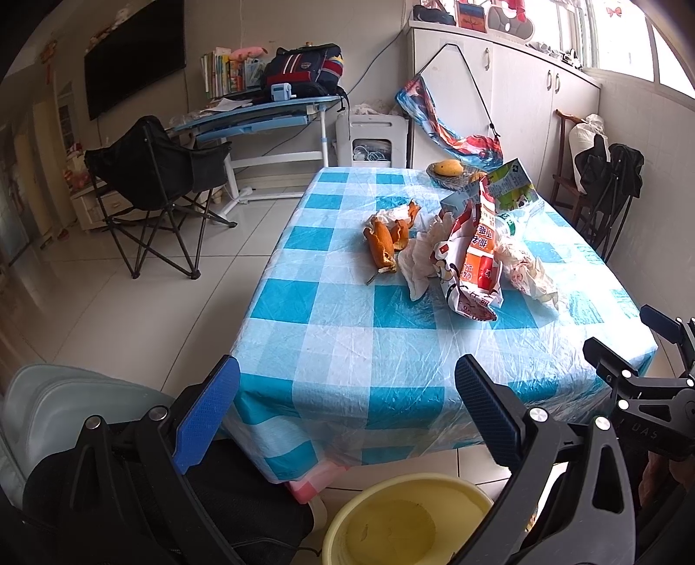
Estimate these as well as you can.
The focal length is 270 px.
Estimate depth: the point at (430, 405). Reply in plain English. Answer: In this image, the depth of the point at (430, 405) is roughly 16.6 cm.
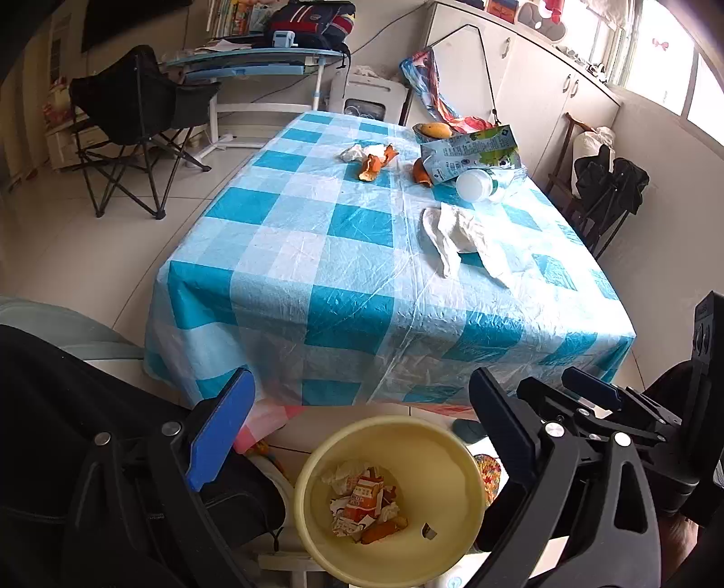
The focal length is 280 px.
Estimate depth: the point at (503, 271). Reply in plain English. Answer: In this image, the depth of the point at (503, 271) is roughly 22.1 cm.
